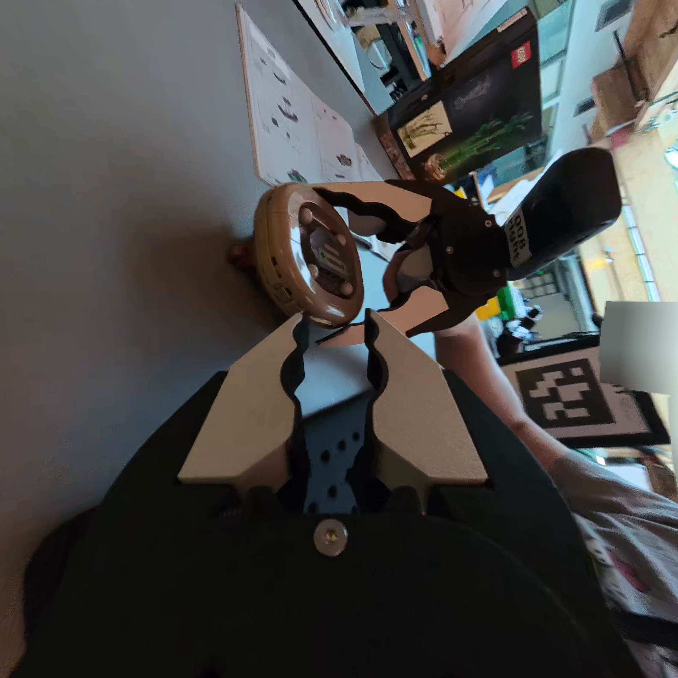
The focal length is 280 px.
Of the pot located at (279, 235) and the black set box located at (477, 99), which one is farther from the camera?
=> black set box
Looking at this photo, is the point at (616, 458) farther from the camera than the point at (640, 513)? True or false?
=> true
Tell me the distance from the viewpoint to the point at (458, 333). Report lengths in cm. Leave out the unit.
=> 32.5
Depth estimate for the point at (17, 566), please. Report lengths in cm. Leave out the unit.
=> 9.3
